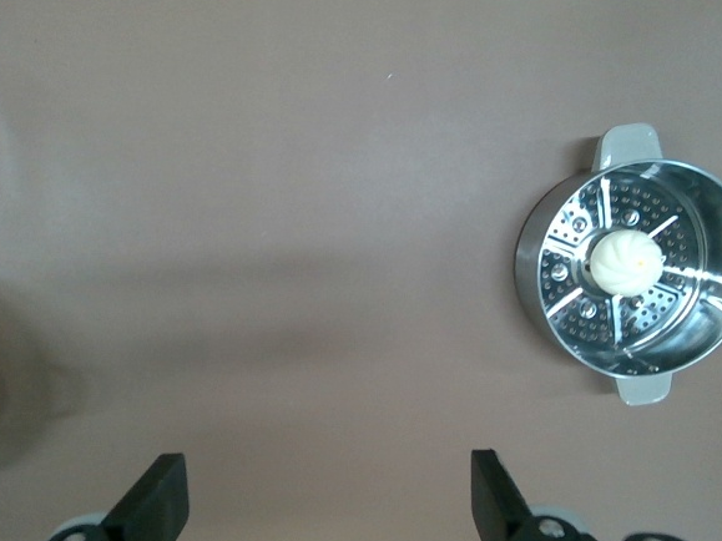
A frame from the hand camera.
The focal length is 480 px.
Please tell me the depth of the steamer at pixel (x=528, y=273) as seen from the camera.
0.543 meters or so.
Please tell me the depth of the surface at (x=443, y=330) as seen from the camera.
0.596 meters or so.
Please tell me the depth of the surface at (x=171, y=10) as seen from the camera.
0.550 meters or so.
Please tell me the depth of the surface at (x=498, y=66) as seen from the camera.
0.560 meters or so.
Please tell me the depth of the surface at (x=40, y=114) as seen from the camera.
0.562 meters or so.
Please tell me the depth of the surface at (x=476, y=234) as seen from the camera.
0.583 meters or so.
